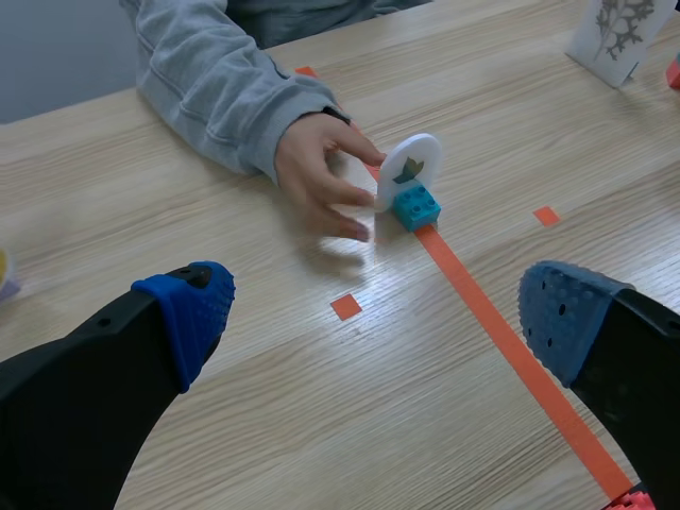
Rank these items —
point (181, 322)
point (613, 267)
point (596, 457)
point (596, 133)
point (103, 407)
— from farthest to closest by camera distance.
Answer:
point (596, 133) → point (613, 267) → point (596, 457) → point (181, 322) → point (103, 407)

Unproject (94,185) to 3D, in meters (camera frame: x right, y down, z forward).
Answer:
(-0.259, -0.082, 0.429)

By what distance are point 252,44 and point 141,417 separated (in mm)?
438

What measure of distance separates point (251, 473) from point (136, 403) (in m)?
0.23

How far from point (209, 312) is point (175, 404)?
0.788ft

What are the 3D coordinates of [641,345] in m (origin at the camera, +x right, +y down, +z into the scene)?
(0.058, 0.016, 0.080)

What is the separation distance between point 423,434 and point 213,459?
0.15m

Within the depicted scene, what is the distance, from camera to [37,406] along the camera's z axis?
0.205 feet

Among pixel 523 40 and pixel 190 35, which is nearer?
pixel 190 35

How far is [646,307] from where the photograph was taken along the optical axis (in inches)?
3.23

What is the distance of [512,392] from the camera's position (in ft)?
1.03

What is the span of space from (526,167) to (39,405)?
0.46 m

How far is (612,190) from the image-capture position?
420 mm

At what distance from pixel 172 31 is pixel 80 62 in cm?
50.6

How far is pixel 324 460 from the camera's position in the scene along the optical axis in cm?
29.0

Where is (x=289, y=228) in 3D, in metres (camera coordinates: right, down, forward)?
(-0.052, -0.033, 0.397)

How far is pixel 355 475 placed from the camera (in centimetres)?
28.5

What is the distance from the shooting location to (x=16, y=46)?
72.5 centimetres

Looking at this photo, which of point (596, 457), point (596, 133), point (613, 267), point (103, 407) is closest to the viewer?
point (103, 407)

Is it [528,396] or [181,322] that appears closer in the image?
[181,322]

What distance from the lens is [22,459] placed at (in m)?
0.06

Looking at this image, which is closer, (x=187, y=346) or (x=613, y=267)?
(x=187, y=346)

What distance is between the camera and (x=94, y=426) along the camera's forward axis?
0.243 ft
